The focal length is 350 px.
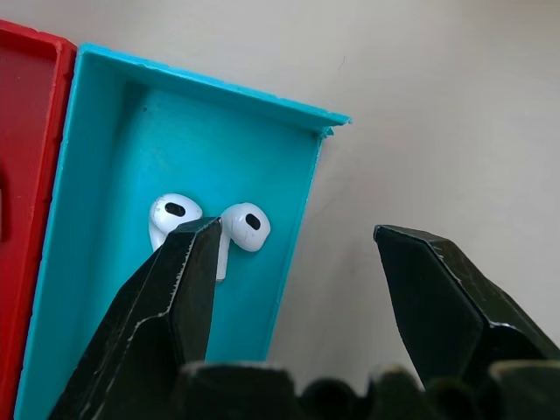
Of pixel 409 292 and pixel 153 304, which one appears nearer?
pixel 153 304

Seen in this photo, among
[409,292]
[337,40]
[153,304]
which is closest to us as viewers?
[153,304]

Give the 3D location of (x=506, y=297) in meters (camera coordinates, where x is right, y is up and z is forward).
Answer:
(0.044, -0.017, 0.065)

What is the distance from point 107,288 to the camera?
0.405 ft

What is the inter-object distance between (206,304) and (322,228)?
0.052 meters

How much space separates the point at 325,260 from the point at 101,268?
0.079 meters

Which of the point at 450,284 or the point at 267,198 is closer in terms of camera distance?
the point at 450,284

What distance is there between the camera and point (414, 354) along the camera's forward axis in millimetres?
81

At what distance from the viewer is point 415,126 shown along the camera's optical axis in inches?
4.78

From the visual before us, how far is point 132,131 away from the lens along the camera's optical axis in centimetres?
11.7

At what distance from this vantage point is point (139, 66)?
0.089m

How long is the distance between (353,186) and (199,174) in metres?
0.054

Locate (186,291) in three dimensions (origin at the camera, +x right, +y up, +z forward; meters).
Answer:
(-0.017, -0.016, 0.068)

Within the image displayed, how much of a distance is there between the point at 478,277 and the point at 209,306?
2.47 inches

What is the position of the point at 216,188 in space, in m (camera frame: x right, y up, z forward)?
(-0.021, 0.008, 0.122)

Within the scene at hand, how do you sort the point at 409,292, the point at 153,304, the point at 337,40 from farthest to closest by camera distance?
1. the point at 337,40
2. the point at 409,292
3. the point at 153,304

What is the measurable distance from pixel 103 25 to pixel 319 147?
79 mm

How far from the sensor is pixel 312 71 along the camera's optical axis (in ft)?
0.379

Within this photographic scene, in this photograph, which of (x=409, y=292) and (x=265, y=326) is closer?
(x=409, y=292)

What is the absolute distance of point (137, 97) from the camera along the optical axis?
0.381 ft

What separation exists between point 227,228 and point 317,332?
0.048 metres

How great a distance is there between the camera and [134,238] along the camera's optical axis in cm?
12.3

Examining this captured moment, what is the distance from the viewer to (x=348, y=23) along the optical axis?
0.116m
